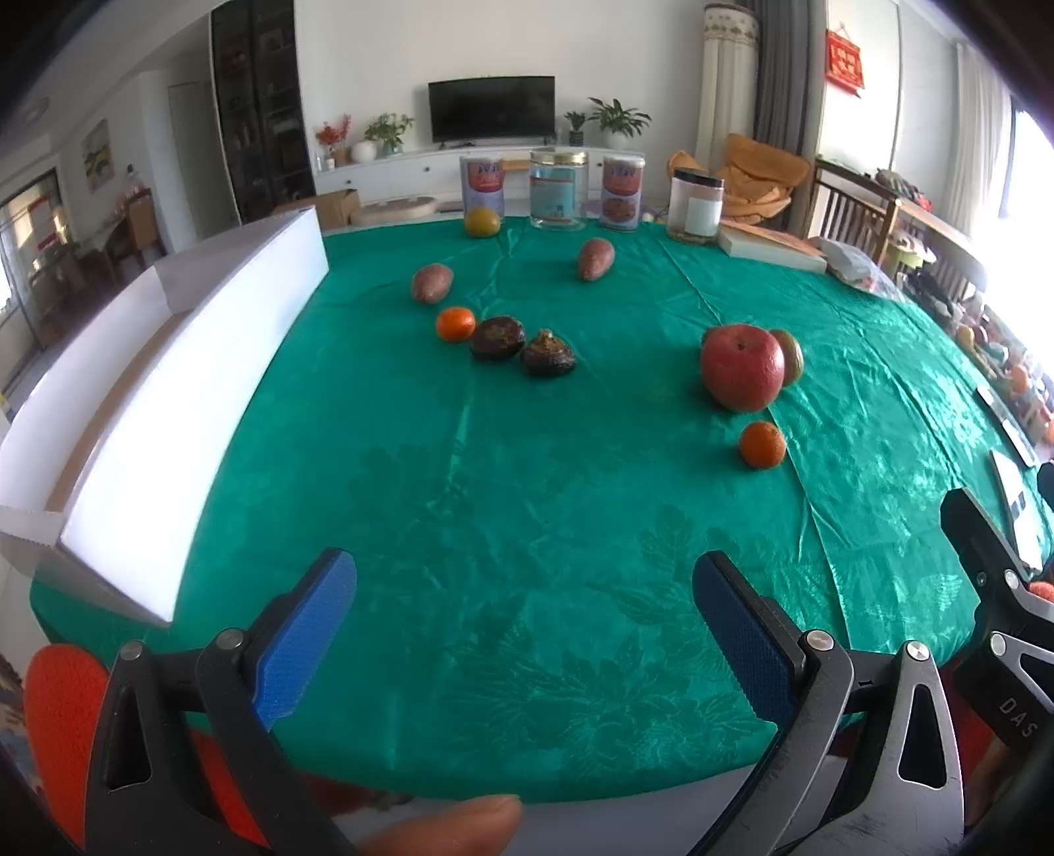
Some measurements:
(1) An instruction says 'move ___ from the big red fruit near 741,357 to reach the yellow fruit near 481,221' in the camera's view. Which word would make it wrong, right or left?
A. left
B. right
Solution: B
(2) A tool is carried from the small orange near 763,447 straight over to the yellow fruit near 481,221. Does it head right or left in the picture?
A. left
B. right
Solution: A
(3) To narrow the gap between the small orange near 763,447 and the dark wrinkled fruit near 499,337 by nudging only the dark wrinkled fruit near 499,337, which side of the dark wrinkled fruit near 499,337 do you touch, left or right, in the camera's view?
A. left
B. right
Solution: A
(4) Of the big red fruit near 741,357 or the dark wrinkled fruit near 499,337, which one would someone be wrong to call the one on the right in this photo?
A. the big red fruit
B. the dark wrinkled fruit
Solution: B
